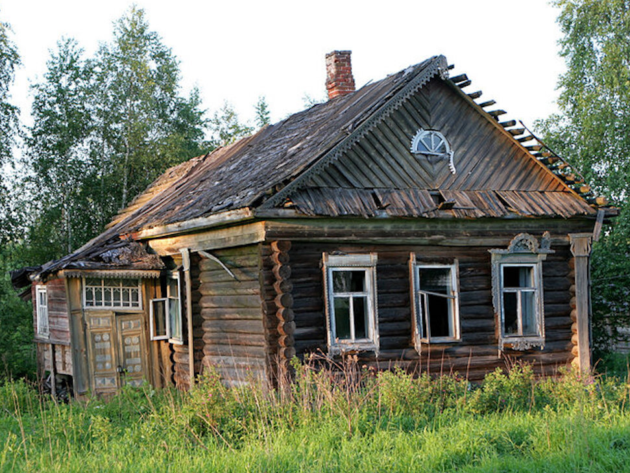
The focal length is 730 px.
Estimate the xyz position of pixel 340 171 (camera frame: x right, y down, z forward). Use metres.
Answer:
(0.41, -1.05, 11.87)

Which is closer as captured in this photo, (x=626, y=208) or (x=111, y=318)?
(x=111, y=318)

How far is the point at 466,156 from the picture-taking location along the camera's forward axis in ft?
43.8

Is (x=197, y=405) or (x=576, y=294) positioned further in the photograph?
(x=576, y=294)

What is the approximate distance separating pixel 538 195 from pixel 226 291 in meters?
6.06

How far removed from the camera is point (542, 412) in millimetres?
9244

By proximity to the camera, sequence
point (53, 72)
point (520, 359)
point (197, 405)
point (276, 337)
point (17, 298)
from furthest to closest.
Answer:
point (53, 72)
point (17, 298)
point (520, 359)
point (276, 337)
point (197, 405)

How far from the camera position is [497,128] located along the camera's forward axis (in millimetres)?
13757

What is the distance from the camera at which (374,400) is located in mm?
9082

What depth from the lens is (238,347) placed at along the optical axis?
475 inches

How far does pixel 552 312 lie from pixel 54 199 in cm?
1922

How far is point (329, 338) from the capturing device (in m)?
11.3

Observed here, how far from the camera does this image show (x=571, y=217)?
44.0 feet

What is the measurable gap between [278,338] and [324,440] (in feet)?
11.9

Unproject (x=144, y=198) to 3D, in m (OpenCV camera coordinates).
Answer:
(-4.71, -1.05, 20.02)

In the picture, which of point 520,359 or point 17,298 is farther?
point 17,298

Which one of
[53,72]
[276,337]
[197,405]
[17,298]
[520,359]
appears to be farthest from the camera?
[53,72]

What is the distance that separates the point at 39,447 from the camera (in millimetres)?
8389

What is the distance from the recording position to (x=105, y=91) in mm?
27160

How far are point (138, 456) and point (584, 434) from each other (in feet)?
14.4

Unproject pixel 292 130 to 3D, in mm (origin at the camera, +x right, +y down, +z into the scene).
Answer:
(-469, -2237, 15439)

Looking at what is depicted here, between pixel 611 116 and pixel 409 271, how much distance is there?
10316 mm

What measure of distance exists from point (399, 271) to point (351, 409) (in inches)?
155
